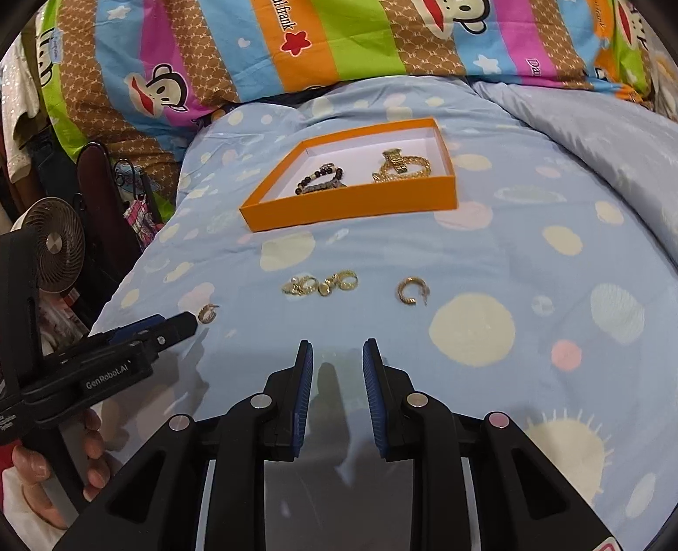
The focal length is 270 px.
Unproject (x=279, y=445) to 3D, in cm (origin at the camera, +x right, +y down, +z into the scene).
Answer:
(-1.6, 4.4, 6.0)

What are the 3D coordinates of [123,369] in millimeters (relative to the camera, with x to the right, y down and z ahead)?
(-106, 45, 97)

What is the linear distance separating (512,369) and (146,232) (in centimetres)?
70.6

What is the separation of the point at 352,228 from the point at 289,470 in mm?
181

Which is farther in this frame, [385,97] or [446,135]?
[385,97]

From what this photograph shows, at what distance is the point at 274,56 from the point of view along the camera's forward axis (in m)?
0.463

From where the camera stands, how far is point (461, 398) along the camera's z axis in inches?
4.23

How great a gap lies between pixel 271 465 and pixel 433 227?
190 mm

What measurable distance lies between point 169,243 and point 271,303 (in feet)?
0.904

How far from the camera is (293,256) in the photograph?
221mm

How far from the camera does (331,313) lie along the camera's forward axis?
167 millimetres

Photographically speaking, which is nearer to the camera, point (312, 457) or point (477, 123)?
point (312, 457)

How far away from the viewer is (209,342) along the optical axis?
0.181 m

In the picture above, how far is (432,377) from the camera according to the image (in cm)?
12.0

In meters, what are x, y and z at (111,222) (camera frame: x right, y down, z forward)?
(-0.601, -0.147, 0.524)

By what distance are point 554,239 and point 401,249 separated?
120mm

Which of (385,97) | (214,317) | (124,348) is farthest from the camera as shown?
(385,97)

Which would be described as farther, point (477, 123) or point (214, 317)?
point (477, 123)

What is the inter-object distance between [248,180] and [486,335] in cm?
41.9

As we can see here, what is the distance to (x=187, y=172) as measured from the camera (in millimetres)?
612

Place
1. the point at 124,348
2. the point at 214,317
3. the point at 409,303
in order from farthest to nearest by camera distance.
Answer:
1. the point at 214,317
2. the point at 409,303
3. the point at 124,348

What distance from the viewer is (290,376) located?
8.9cm

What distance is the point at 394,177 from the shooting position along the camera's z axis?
0.857ft
